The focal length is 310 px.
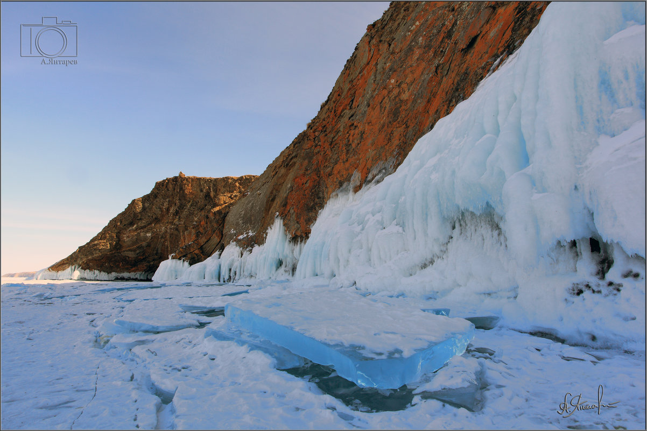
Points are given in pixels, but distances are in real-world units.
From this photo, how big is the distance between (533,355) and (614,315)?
2.68ft

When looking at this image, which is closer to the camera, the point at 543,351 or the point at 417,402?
the point at 417,402

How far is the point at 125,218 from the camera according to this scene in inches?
1000

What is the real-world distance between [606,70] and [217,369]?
447 cm

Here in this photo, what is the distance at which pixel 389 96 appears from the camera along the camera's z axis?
31.6ft

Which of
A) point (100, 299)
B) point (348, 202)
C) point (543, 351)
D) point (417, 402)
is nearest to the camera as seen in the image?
point (417, 402)

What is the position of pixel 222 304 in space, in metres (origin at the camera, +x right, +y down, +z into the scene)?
(-1.99, 1.76, 6.01)

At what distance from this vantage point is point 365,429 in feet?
5.09

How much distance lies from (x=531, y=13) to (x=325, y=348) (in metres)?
6.35

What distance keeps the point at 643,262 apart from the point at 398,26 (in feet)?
34.3

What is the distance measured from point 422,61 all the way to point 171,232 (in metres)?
21.6

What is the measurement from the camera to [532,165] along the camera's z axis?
3463 millimetres

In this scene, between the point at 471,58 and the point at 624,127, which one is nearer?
the point at 624,127

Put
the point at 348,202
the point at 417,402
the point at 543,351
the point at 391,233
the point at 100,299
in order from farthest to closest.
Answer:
the point at 348,202 > the point at 100,299 > the point at 391,233 > the point at 543,351 > the point at 417,402

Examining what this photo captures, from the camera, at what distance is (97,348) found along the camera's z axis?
3246 millimetres

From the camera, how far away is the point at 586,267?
2.94m

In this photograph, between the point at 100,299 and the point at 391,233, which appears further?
the point at 100,299

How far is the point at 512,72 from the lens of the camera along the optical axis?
428 cm

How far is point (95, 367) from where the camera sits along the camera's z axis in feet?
8.57

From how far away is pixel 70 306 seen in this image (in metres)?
6.66

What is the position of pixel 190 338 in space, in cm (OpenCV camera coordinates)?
(-150, 138, 344)

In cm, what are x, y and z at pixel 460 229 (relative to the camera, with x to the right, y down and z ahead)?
(217, 22, 485)

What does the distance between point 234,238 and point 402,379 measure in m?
16.1
